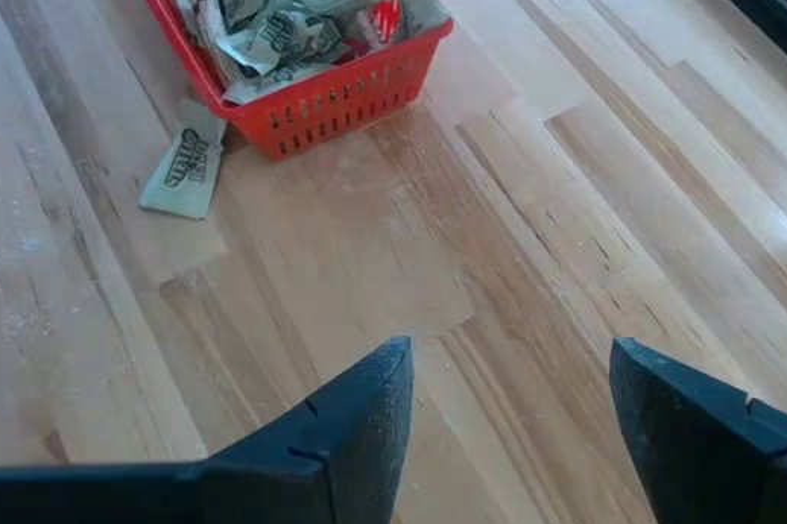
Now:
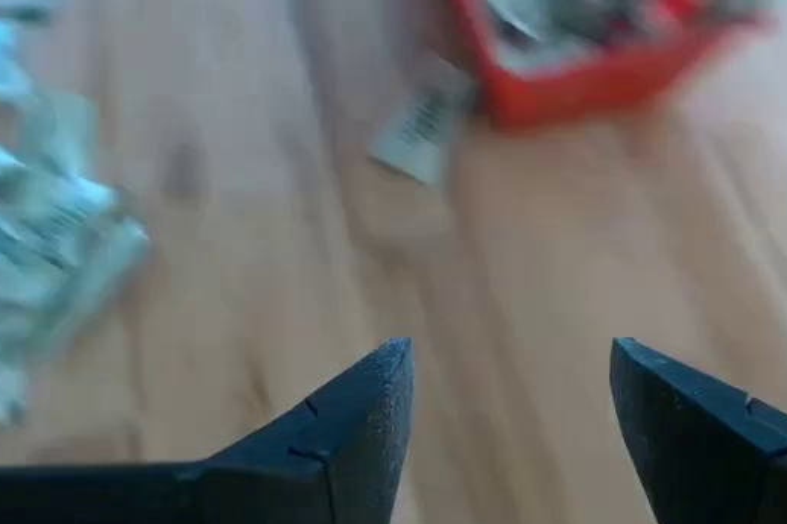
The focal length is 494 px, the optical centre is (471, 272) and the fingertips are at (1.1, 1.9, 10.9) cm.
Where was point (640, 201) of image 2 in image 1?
[400, 195]
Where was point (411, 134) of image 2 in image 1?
[177, 177]
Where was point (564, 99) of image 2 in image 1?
[311, 120]
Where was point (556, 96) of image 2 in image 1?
[303, 119]
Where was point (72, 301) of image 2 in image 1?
out of view
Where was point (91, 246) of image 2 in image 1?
out of view
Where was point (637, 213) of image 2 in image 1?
[399, 206]
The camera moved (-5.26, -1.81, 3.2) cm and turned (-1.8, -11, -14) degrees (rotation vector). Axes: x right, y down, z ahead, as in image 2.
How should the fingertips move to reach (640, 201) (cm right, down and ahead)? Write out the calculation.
Same point in image 1: (400, 195)
Lens distortion: small
Corrected for the turn = (400, 195) rotated by (1.8, 11, 14) degrees = (517, 176)
Parallax in x = 517 - 640 = -123 px
Pixels from centre = 517 - 471 = 46 px
Depth = (focal length * move right - pixels from centre * move ahead) / parallax = (494 * (-5.26) - 46 * 3.2) / (-123) = (-2598.44 - 147.2) / (-123) = -2745.64 / (-123) = 22.3 cm
Right of the camera = (x - centre x) * depth / focal length = (640 - 471) * 22.3 / 494 = 7.6 cm
Down from the camera = (y - centre y) * depth / focal length = (201 - 272) * 22.3 / 494 = -3.2 cm
From the fingertips = (right, down, depth) - fingertips = (7.6, -3.2, 22.3) - (1.1, 1.9, 10.9) = (6.5, -5.1, 11.4) cm
Between the fingers? no
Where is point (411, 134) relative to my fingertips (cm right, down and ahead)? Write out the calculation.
Same point in image 1: (177, 177)
Lens distortion: small
Corrected for the turn = (177, 177) rotated by (1.8, 11, 14) degrees = (321, 117)
Parallax in x = 321 - 411 = -90 px
Pixels from centre = 321 - 471 = -150 px
Depth = (focal length * move right - pixels from centre * move ahead) / parallax = (494 * (-5.26) - (-150) * 3.2) / (-90) = (-2598.44 - (-480)) / (-90) = -2118.44 / (-90) = 23.5 cm
Right of the camera = (x - centre x) * depth / focal length = (411 - 471) * 23.5 / 494 = -2.9 cm
Down from the camera = (y - centre y) * depth / focal length = (134 - 272) * 23.5 / 494 = -6.6 cm
From the fingertips = (right, down, depth) - fingertips = (-2.9, -6.6, 23.5) - (1.1, 1.9, 10.9) = (-4.0, -8.5, 12.6) cm
Between the fingers? no
